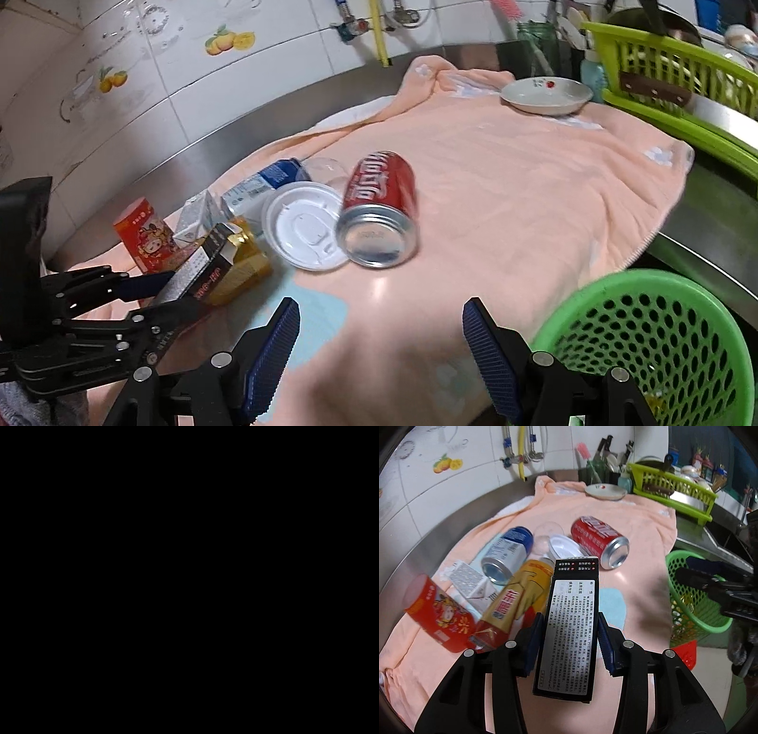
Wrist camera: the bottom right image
1. The blue-and-white can located at x=508, y=553 is how far from the camera? A rough figure will do.
Approximately 0.22 m.
2. If you stretched a string from the red cola can located at x=599, y=542 straight to the yellow carton located at x=519, y=598, how long would it be? A rough figure will do.
Approximately 0.15 m.
3. distance camera the peach towel located at x=639, y=558
A rough figure will do.
Approximately 0.27 m.
4. What's the straight distance from the peach towel located at x=639, y=558 over to the surface at x=669, y=514? A rough figure will do.
Approximately 0.33 m.
5. Which of the two, the red cola can located at x=599, y=542 or the silver label located at x=571, y=629, is further from the camera?
The red cola can.
6. How much more depth does the surface at x=579, y=476 have than the surface at x=495, y=648? A rough figure will do.
Approximately 0.46 m.
7. depth check: the yellow carton located at x=519, y=598 vs the surface at x=514, y=537, which is farther
The surface at x=514, y=537.
